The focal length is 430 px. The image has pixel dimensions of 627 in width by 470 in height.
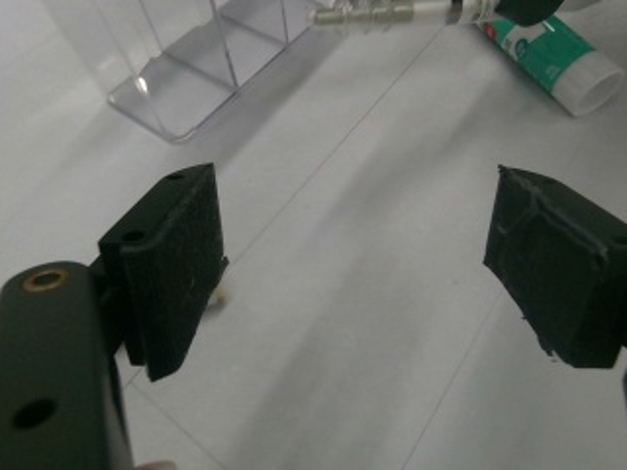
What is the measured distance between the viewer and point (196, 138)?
0.206m

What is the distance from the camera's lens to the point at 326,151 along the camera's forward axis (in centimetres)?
19.6

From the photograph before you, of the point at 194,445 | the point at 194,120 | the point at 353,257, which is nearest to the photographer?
the point at 194,445

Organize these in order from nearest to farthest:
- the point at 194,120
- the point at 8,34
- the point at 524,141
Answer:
the point at 524,141, the point at 194,120, the point at 8,34

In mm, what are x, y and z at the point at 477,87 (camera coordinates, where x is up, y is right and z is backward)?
(74, 82, -210)

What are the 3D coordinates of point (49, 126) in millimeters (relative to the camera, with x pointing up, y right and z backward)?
(55, -133, -218)

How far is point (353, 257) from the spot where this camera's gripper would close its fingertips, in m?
0.064

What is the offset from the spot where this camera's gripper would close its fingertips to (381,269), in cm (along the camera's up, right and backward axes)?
(-1.8, 1.8, -5.9)

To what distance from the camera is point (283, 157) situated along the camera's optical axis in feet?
0.646

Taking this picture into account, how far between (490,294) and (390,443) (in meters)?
0.065

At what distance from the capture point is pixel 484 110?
0.202 m

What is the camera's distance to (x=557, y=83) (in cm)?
18.9

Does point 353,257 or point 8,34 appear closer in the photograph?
point 353,257

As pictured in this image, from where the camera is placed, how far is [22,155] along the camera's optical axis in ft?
0.687

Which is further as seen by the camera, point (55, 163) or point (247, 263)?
point (55, 163)

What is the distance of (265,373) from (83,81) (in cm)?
19.0

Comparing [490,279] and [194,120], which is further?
[194,120]

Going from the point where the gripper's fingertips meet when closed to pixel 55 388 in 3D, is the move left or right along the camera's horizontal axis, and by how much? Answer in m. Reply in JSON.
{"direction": "left", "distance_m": 0.041}

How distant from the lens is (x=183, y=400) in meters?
0.148

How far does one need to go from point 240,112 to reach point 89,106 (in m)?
0.080

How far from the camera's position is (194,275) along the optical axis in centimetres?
9.6

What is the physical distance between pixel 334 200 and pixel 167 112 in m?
0.100

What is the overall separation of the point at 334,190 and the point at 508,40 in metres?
0.119

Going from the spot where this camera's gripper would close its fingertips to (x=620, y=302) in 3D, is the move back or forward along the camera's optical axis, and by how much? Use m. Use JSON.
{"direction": "back", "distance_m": 0.033}

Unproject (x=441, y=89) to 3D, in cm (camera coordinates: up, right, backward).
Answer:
(7.3, 6.5, -21.1)

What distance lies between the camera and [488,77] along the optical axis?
213mm

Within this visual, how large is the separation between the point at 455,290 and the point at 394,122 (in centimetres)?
8.8
